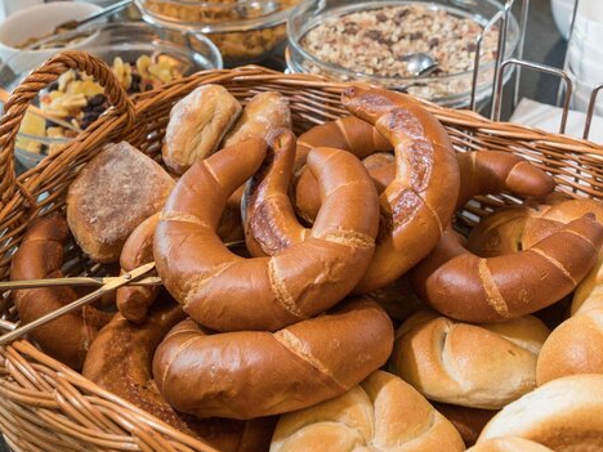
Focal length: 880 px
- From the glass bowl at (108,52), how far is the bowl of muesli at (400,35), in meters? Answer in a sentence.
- Measured in 3D, the distance from the glass bowl at (108,52) to the bowl of muesli at (400,35) is 0.244m.
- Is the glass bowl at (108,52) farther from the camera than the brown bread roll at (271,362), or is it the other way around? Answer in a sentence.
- Out of the glass bowl at (108,52) and the brown bread roll at (271,362), the one further from the camera is the glass bowl.
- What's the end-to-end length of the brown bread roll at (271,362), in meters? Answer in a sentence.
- The object referred to as the brown bread roll at (271,362) is roughly 0.105m long.
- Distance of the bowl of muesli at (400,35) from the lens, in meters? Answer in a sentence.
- The bowl of muesli at (400,35) has a depth from the camera of 0.726m.
